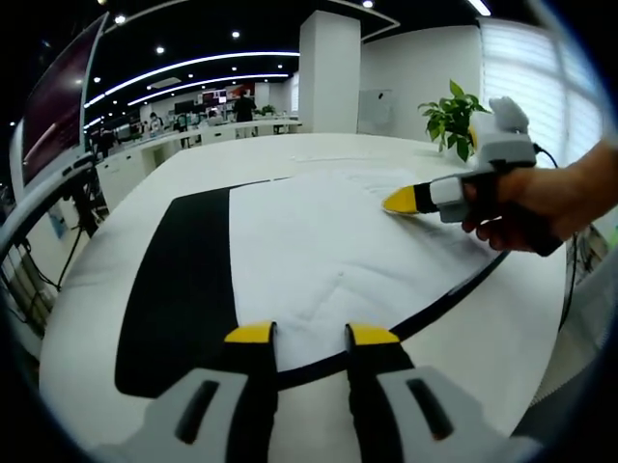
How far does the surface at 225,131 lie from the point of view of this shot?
Around 1.89 m
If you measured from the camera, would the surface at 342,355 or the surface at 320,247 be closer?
The surface at 342,355
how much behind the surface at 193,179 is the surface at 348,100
Around 2.12 m
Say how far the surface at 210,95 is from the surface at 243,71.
Around 2.31 m
